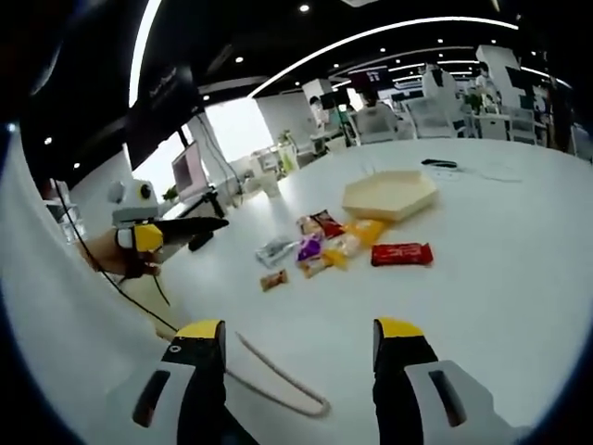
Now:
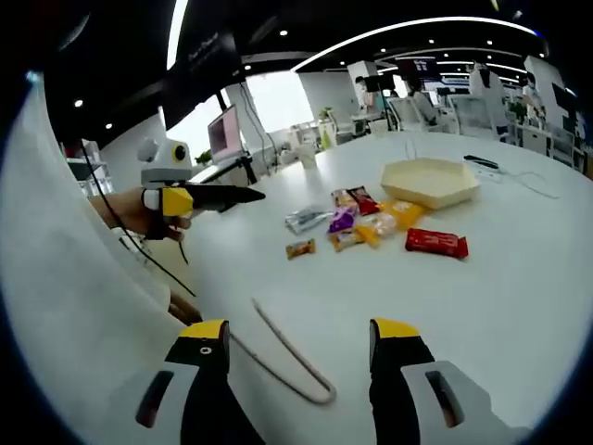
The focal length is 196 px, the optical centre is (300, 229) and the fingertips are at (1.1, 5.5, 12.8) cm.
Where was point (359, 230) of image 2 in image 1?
[326, 254]
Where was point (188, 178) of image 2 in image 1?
[156, 215]
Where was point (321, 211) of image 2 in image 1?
[289, 241]
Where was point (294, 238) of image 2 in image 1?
[266, 270]
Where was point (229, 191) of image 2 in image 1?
[195, 222]
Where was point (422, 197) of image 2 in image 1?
[383, 212]
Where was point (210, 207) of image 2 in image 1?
[180, 239]
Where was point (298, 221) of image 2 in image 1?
[268, 253]
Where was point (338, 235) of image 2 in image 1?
[307, 262]
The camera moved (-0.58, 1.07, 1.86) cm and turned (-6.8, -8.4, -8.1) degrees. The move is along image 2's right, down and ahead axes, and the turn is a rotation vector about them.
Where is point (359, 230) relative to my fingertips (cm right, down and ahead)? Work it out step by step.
Same point in image 1: (326, 254)
Lens distortion: small
Corrected for the turn = (326, 254) rotated by (6.8, 8.4, 8.1) degrees = (353, 237)
Shift in y = 237 - 230 = 7 px, too small to triangulate
Depth by eye ~ 27.0 cm
Right of the camera ~ 8.3 cm
Down from the camera ~ 0.1 cm
Offset = (right, down, depth) - fingertips = (8.3, 0.1, 27.0) - (1.1, 5.5, 12.8) = (7.2, -5.4, 14.2) cm
If I closed now, would that point be between the fingertips? no
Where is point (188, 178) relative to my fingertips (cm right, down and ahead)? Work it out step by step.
Same point in image 1: (156, 215)
Lens distortion: too large to triangulate
Depth by eye ~ 26.4 cm
Right of the camera ~ -17.5 cm
Down from the camera ~ -8.1 cm
Offset = (right, down, depth) - fingertips = (-17.5, -8.1, 26.4) - (1.1, 5.5, 12.8) = (-18.6, -13.6, 13.6) cm
If I closed now, would that point be between the fingertips? no
